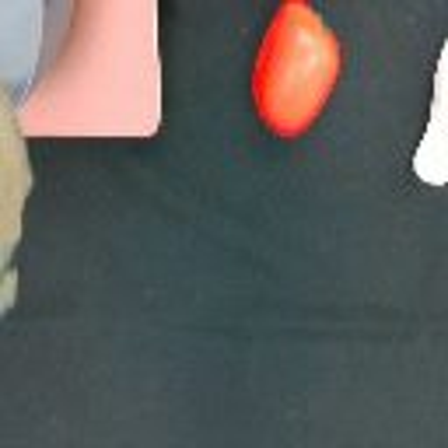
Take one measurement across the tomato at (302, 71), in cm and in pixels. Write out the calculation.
True span ≈ 5.2 cm
Edge pixels: (261, 55), (335, 85)
Span in pixels = √((335 − 261)² + (85 − 55)²) = 80 px
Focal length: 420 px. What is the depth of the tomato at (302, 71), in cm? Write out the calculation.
Distance = focal length × true span ÷ span in pixels = 420 × 5.2 ÷ 80 = 27.3 cm
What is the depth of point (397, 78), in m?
0.318
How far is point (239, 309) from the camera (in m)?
0.372
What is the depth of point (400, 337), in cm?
38.5
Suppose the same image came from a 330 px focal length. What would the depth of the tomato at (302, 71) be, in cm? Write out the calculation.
Distance = focal length × true span ÷ span in pixels = 330 × 5.2 ÷ 80 = 21.4 cm
